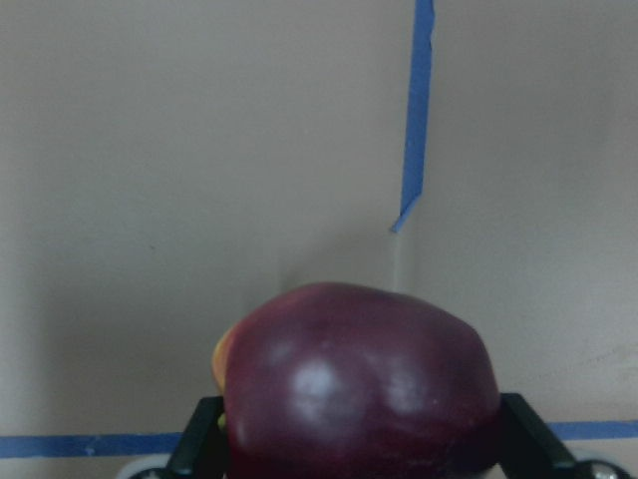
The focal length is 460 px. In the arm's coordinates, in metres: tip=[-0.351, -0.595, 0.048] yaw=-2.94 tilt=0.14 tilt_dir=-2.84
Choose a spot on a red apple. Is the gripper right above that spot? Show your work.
Red apple: pixel (349, 381)
Going straight down, the gripper lands at: (357, 406)
Offset right in the image ≈ -0.009 m
Offset up in the image ≈ 0.021 m
Image right, in the arm's axes = (cos(yaw), sin(yaw)) = (cos(-2.94), sin(-2.94)) = (-0.980, -0.200)
Image up, in the arm's axes = (-sin(yaw), cos(yaw)) = (0.200, -0.980)
Move = offset right * image right + offset up * image up = -0.009 * (-0.980, -0.200) + 0.021 * (0.200, -0.980) = (0.013, -0.019) m
Target = tip + move = (-0.351, -0.595) + (0.013, -0.019) = (-0.338, -0.614) m
Distance to move = sqrt(0.013^2 + (-0.019)^2) = 0.023 m
Lined up (within 0.02 m)? 0.023 >= 0.02, so no
